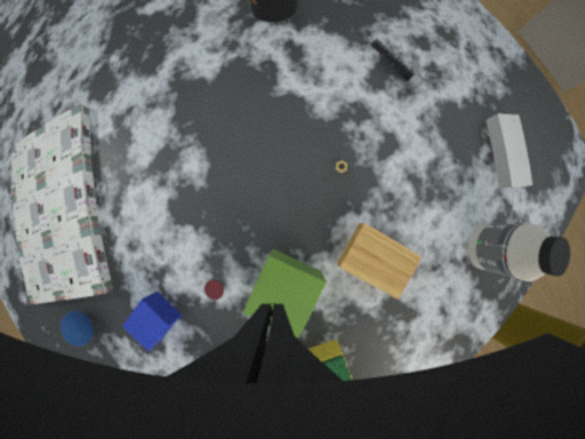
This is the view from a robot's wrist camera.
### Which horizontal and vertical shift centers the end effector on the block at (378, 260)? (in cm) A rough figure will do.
right 8, up 2

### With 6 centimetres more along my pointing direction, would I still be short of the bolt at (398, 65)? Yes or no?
Yes.

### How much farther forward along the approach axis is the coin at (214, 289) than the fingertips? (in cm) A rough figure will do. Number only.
9

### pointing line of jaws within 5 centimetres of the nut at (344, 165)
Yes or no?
No.

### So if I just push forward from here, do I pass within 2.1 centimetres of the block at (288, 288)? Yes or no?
Yes.

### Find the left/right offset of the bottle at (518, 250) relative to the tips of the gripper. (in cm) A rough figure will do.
right 19

